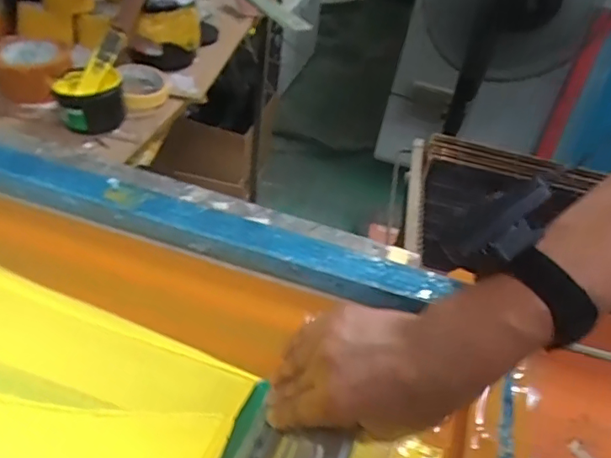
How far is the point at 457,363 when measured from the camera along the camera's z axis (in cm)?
31.3

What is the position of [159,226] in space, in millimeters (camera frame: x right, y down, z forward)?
(-147, -3, 542)

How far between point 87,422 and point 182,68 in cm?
65.8

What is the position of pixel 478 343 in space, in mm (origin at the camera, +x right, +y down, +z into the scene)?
(101, 66, 313)

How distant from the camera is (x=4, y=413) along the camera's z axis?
1.333ft

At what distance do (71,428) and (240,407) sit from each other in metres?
0.127

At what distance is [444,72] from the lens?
5.594ft

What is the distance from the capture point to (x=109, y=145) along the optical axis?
730 mm

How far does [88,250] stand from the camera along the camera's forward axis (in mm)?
526

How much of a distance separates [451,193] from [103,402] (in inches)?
28.34

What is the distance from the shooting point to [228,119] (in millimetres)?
1932

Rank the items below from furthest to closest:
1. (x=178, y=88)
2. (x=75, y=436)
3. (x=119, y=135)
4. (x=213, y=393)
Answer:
(x=178, y=88), (x=119, y=135), (x=213, y=393), (x=75, y=436)

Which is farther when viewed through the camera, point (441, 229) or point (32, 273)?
point (441, 229)

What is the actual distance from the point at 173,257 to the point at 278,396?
21.7 cm

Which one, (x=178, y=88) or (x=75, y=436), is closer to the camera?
(x=75, y=436)

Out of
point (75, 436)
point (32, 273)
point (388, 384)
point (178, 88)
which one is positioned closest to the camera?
point (388, 384)

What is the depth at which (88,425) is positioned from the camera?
40.7 centimetres

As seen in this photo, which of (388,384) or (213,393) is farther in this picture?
(213,393)

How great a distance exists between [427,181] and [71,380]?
2.245ft

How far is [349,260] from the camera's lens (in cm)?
53.3

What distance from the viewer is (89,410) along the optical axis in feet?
1.363

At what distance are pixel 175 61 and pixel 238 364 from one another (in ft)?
1.973

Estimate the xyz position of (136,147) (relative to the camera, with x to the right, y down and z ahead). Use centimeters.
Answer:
(-23.4, -11.3, 74.4)
